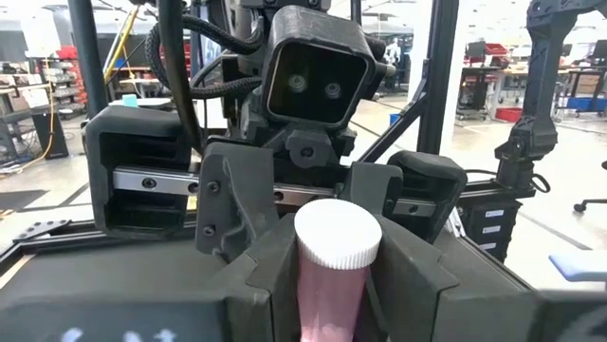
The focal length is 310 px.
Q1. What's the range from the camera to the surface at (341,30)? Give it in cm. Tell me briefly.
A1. 14.6 cm or so.

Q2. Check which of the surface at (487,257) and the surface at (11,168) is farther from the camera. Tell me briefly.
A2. The surface at (11,168).

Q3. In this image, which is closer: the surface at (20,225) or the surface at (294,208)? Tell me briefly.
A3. The surface at (294,208).

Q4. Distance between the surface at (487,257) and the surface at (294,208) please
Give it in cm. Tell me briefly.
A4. Around 44.7 cm, point to point.

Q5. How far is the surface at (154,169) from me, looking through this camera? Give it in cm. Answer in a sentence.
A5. That's 15.1 cm.

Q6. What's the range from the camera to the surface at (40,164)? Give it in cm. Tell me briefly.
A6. Somewhere near 330.8 cm.

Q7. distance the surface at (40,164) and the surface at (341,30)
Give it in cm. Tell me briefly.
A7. About 430.0 cm.

